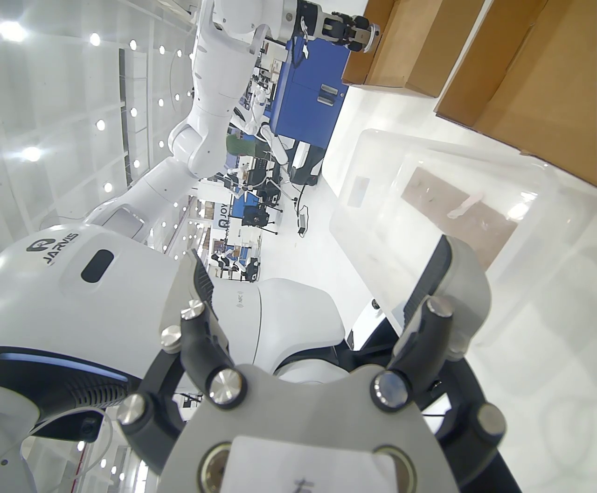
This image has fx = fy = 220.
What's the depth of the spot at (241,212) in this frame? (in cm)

That's 392.3 centimetres.

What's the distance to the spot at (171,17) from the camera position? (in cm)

The camera is 444.6 centimetres from the spot at (171,17).

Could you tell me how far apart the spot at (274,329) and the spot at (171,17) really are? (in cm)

About 696.0 centimetres.

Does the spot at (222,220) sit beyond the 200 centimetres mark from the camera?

Yes

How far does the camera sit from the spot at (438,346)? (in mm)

Depth: 64 millimetres.

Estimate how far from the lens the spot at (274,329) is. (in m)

Roughly 0.421 metres from the viewpoint.

